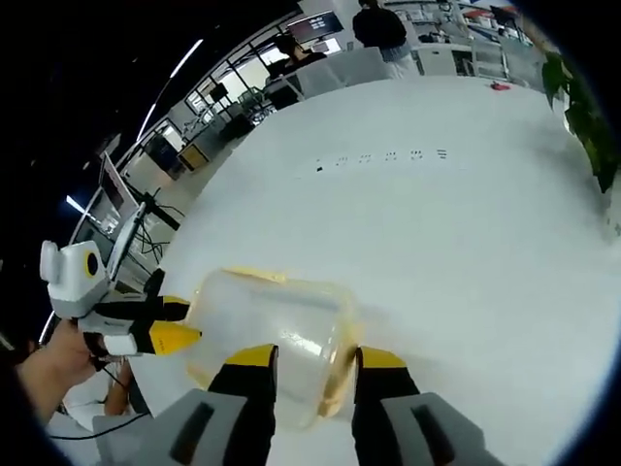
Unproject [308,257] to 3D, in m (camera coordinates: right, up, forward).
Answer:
(-0.005, -0.011, 0.253)

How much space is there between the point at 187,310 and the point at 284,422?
0.547 feet

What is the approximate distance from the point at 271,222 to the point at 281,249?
0.218ft

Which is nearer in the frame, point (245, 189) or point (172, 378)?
point (172, 378)

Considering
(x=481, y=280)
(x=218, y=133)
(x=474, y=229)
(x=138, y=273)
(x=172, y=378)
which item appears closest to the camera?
(x=481, y=280)

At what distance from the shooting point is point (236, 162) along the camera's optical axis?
2.002ft

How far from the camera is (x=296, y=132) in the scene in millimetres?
516

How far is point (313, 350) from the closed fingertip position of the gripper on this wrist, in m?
0.075

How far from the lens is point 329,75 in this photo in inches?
27.46

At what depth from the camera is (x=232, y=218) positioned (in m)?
0.400

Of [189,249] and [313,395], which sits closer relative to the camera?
[313,395]

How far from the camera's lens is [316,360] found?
17.9 cm

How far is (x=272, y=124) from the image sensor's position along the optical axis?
2.301ft

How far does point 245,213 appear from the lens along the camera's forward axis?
38.6 centimetres

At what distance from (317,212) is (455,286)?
204 millimetres

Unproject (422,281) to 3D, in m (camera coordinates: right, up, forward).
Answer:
(0.106, -0.031, 0.174)

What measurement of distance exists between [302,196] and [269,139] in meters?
0.398

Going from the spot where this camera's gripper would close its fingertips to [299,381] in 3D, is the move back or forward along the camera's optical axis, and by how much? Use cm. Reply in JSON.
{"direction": "forward", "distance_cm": 4.6}

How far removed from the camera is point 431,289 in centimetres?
16.5

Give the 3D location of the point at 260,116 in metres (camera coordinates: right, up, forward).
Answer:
(-1.192, 3.091, 3.918)

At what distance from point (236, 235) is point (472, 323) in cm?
37.3

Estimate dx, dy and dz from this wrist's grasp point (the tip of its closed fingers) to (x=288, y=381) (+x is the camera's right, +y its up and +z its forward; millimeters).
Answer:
(-35, -80, 51)

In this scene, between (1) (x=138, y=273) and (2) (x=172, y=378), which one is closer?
(2) (x=172, y=378)

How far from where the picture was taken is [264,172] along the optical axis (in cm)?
45.1

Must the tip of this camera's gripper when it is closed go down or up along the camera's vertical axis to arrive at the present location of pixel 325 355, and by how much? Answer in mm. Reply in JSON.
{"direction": "down", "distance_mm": 48}

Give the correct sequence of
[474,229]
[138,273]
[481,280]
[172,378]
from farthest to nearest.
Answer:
[138,273]
[172,378]
[474,229]
[481,280]

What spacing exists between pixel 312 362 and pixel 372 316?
0.240 feet
